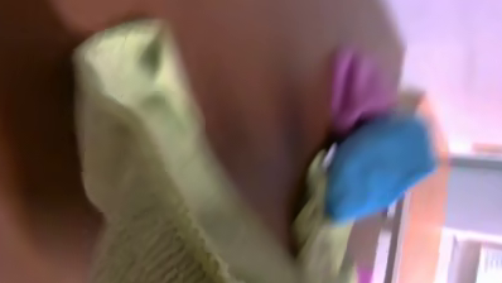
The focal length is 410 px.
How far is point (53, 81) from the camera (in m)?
0.201
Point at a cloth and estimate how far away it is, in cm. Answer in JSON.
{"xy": [385, 158], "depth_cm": 50.7}
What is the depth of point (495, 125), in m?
1.538
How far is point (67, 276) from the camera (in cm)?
22.3
